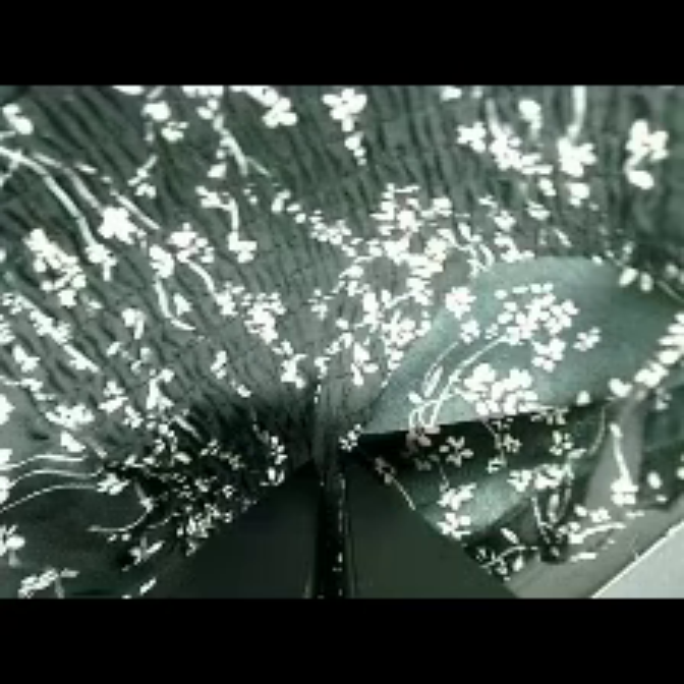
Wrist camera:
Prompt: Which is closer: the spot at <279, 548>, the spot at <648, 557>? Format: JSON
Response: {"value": "spot at <279, 548>"}

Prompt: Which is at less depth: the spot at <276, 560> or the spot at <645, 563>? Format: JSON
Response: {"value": "spot at <276, 560>"}

